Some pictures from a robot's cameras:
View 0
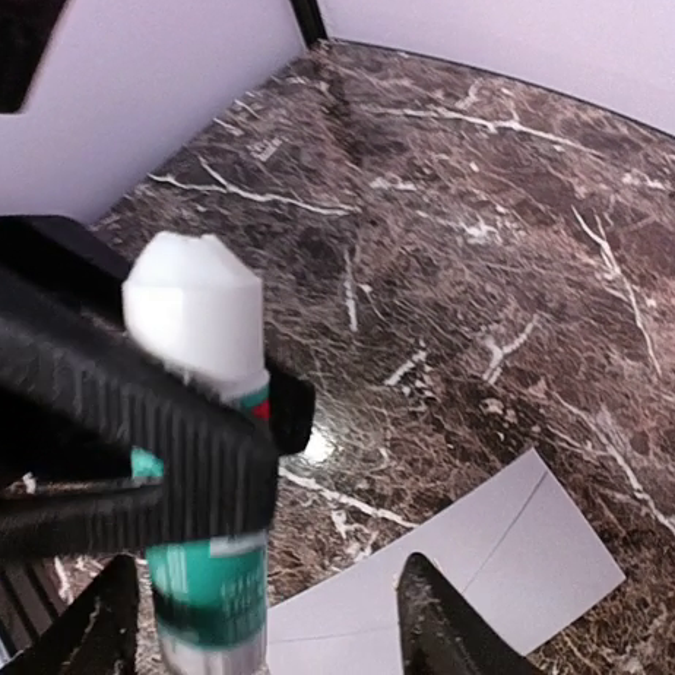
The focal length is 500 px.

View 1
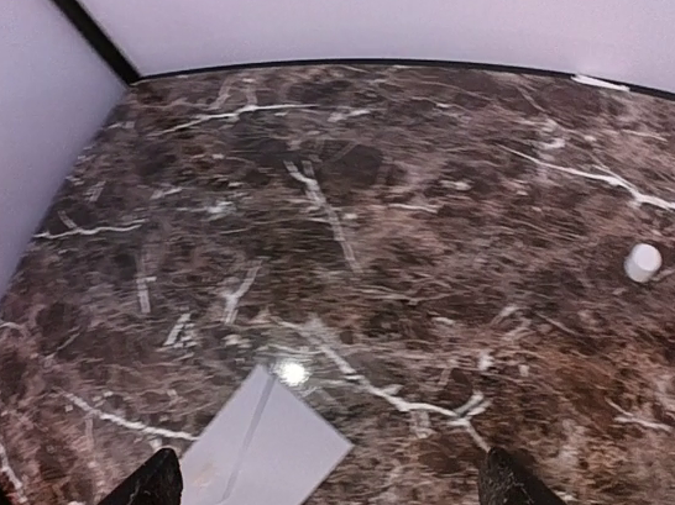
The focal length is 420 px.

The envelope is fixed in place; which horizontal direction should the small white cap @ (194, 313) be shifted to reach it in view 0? right
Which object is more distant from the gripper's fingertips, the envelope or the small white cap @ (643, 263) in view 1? small white cap
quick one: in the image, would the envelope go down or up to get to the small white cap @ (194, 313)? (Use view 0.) up
